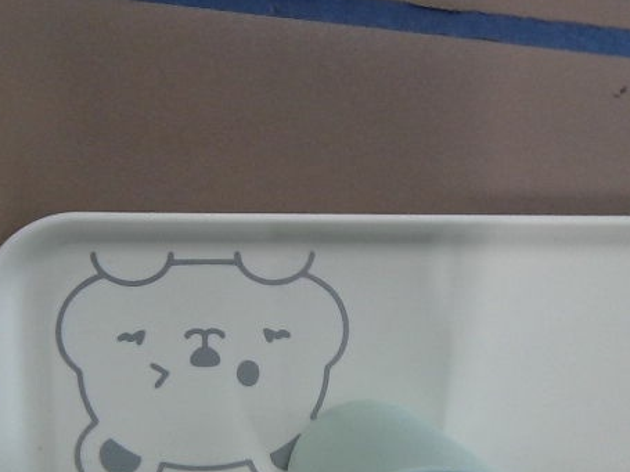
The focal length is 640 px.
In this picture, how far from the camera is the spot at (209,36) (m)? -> 0.222 metres
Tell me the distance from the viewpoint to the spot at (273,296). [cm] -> 22.8 centimetres
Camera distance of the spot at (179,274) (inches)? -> 8.8 inches
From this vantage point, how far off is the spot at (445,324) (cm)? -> 23.6 centimetres
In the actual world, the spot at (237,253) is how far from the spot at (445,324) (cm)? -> 8.0 centimetres
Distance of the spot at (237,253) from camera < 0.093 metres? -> no
